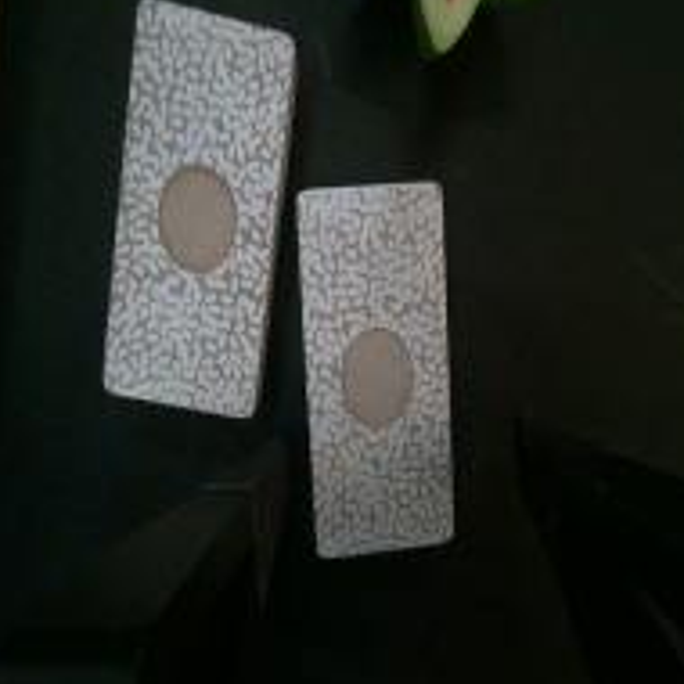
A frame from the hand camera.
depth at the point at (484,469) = 15.4 cm
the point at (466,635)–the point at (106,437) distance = 10.5 cm
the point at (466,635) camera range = 15.5 cm
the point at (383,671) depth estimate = 15.5 cm
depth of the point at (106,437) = 15.0 cm
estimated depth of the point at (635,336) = 15.6 cm
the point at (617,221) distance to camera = 15.4 cm
